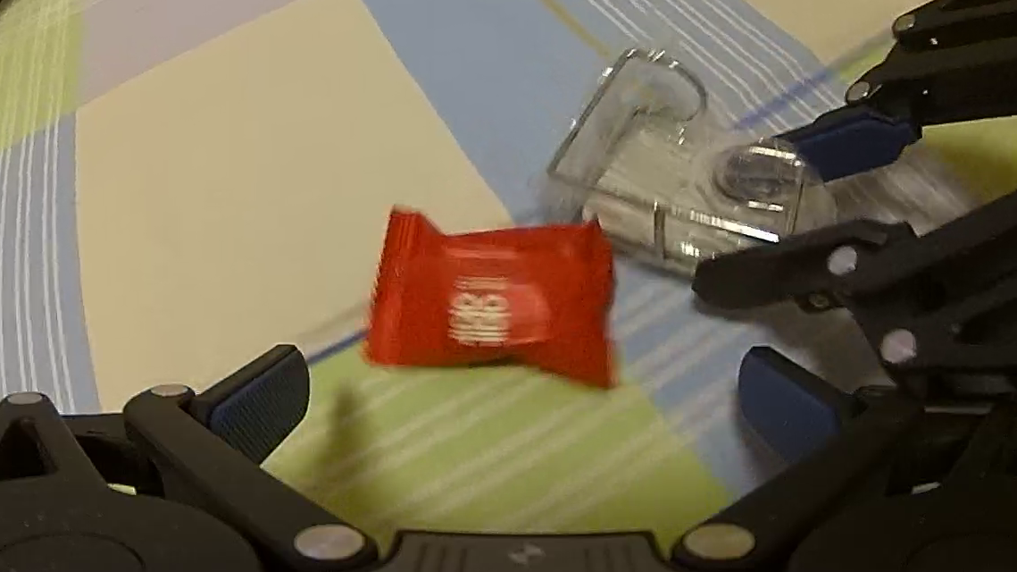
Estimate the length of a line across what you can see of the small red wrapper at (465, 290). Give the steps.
True size ≈ 6.5 cm
Edge pixels: (376, 281), (608, 305)
Apparent size = √((608 - 376)² + (305 - 281)²) = 233 px
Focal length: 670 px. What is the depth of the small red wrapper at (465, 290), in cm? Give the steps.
Depth = focal length · true size / apparent size = 670 · 6.5 / 233 = 18.7 cm
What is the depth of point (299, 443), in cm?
16.4
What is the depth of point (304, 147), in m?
0.231
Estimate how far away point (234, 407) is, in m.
0.106
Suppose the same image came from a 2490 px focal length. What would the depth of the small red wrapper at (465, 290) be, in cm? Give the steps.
Depth = focal length · true size / apparent size = 2490 · 6.5 / 233 = 69.5 cm
